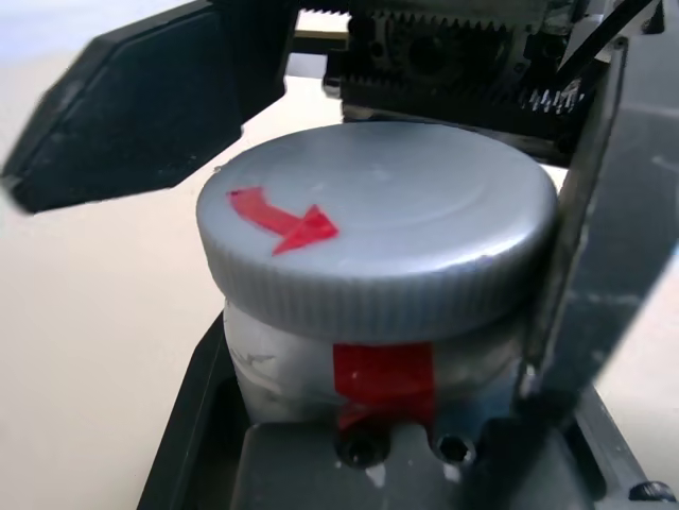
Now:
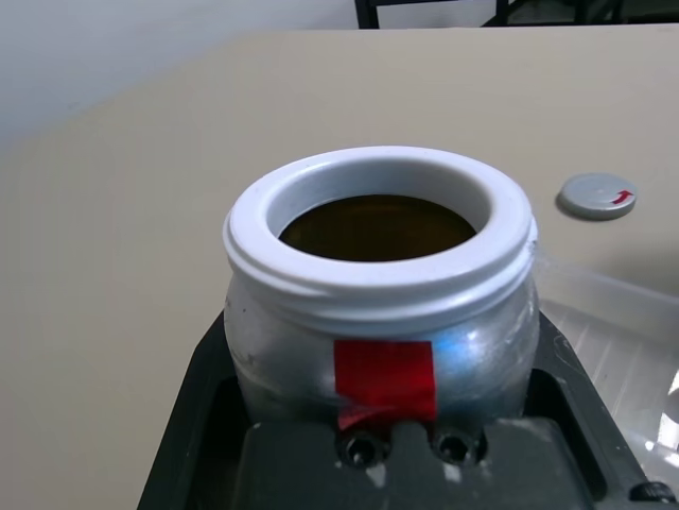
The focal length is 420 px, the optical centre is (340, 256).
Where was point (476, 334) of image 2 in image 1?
moved
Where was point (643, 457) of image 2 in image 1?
hidden
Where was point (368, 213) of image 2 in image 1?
moved
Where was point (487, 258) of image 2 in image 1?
moved
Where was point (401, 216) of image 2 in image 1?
moved
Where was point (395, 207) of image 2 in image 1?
moved
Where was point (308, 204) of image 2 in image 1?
moved
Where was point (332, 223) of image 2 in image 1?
moved
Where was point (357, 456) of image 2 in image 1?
on the gripper
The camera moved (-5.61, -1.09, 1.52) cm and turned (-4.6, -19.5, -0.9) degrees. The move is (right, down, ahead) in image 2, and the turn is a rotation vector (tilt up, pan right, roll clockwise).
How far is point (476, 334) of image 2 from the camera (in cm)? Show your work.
Match in image 1: it moved, so can't triangulate
Depth: about 6.8 cm
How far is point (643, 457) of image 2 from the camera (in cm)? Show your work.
Match in image 1: hidden, so can't triangulate
Depth: about 18.9 cm
